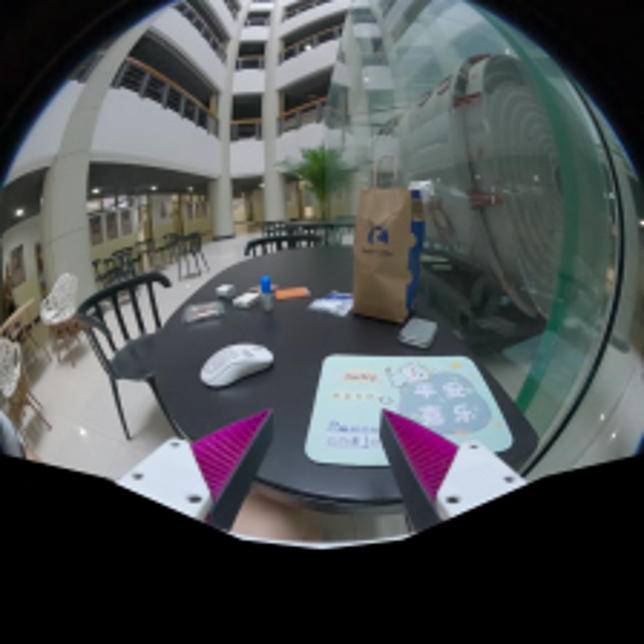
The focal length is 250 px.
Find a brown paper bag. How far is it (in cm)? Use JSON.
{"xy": [383, 254], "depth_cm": 48.6}
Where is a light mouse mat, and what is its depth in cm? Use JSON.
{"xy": [403, 398], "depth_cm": 32.4}
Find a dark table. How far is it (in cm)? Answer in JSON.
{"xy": [173, 389], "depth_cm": 34.3}
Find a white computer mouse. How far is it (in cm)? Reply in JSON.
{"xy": [237, 363], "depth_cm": 36.7}
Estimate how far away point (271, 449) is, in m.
0.255
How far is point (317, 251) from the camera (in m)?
1.406
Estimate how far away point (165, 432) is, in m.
1.135
